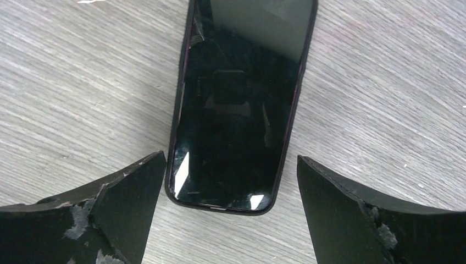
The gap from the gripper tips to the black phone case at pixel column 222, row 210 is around 1.7 inches.
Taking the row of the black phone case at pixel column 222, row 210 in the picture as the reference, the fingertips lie above it.
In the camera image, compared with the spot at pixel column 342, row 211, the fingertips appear higher.
